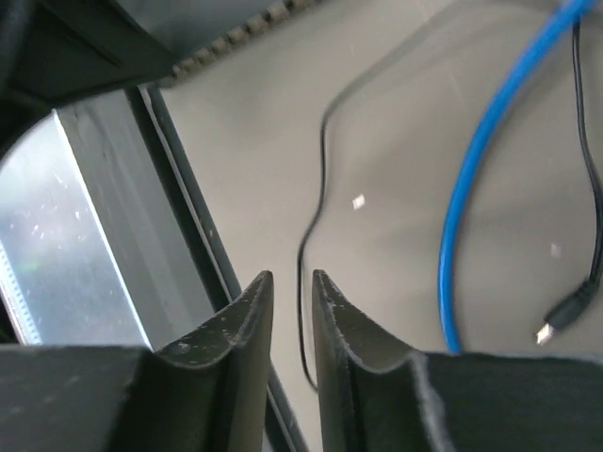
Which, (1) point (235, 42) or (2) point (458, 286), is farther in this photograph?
(1) point (235, 42)

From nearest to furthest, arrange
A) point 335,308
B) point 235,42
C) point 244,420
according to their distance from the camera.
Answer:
point 244,420, point 335,308, point 235,42

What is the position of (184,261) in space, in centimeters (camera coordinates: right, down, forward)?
(-9.6, 2.6, 30.3)

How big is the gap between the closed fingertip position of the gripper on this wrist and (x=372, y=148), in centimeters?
8.1

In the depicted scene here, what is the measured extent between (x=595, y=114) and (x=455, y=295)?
3.61 inches

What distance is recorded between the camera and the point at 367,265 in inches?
7.98

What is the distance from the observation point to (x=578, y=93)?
0.13 metres

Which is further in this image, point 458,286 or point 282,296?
point 282,296

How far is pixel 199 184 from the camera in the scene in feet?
0.90

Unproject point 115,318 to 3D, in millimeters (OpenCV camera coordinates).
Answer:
(-205, 99, 403)

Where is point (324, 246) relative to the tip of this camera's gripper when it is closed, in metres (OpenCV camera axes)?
(0.017, -0.010, 0.068)

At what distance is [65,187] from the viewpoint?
0.40 m

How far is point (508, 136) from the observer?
0.487 ft

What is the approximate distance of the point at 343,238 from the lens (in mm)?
208

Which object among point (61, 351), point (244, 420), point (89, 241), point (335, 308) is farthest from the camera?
point (89, 241)

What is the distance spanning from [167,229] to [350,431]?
0.28 m

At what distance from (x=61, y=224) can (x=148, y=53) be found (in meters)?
0.32

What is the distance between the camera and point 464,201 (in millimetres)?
163

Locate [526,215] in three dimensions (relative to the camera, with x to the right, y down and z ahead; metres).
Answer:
(0.093, -0.006, 0.151)

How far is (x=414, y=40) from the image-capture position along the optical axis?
0.529 feet

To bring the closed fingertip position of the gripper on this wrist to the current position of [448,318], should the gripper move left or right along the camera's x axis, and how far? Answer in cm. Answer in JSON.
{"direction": "right", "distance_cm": 7.4}

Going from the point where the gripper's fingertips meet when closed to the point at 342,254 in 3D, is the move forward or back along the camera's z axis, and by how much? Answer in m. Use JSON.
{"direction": "forward", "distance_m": 0.062}

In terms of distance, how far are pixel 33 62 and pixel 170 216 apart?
15.6 centimetres

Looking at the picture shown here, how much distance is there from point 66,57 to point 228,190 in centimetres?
11.8

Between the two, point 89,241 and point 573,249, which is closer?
point 573,249

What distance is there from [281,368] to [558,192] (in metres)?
0.20

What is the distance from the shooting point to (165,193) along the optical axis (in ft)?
0.98
